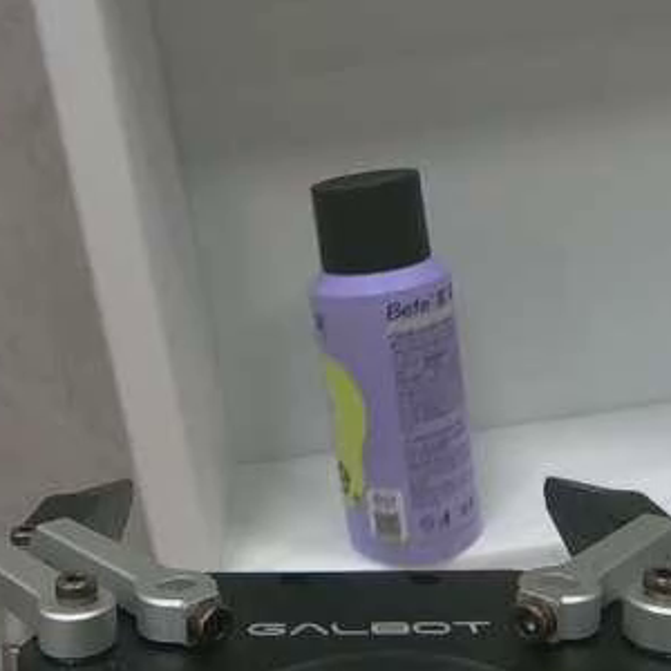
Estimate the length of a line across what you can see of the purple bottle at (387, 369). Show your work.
True size ≈ 4.1 cm
Opposite edges: (327, 378), (460, 360)
Apparent size = √((460 - 327)² + (378 - 360)²) = 134 px
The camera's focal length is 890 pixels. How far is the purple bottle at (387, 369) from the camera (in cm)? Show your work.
Distance = focal length · true size / apparent size = 890 · 4.1 / 134 = 27.2 cm
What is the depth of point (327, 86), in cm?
34.0
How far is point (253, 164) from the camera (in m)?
0.347
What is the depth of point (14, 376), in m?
0.371
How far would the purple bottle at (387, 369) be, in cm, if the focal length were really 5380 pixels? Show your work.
Distance = focal length · true size / apparent size = 5380 · 4.1 / 134 = 164.6 cm
